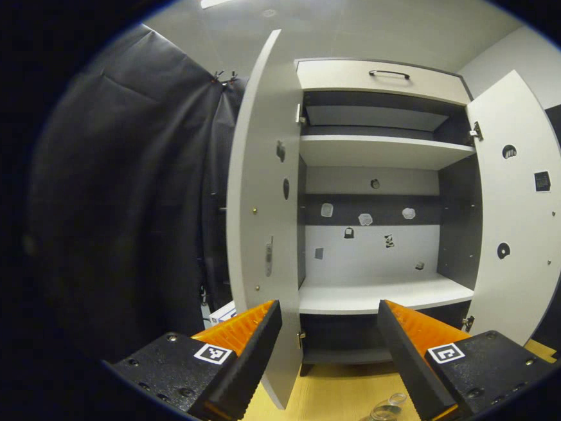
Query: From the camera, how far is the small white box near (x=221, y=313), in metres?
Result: 0.553m
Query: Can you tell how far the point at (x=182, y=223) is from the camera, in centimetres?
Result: 69.7cm
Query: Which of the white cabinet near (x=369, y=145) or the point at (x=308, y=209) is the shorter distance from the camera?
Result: the white cabinet near (x=369, y=145)
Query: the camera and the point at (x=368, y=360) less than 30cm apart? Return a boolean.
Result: false
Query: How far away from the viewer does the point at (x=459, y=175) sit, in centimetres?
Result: 42.6cm
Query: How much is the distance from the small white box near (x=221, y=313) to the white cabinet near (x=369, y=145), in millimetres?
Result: 690mm
